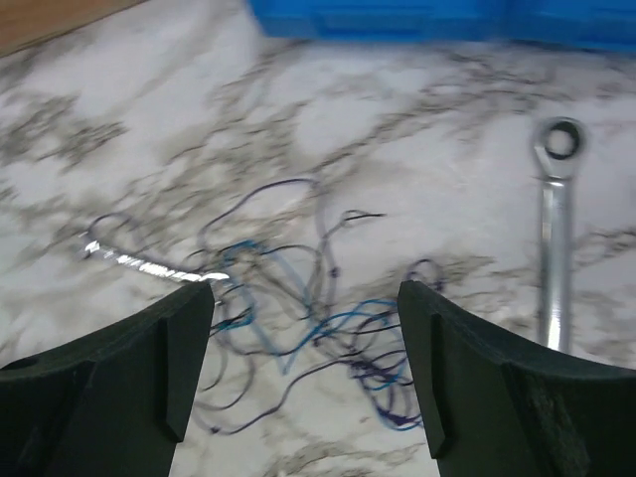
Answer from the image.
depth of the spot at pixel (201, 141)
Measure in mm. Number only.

312

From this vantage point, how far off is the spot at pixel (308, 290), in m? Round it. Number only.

0.30

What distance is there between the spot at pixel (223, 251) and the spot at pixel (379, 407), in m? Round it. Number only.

0.17

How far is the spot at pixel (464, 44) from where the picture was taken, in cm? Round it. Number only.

28

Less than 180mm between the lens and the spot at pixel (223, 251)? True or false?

false

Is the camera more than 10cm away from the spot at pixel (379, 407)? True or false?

true

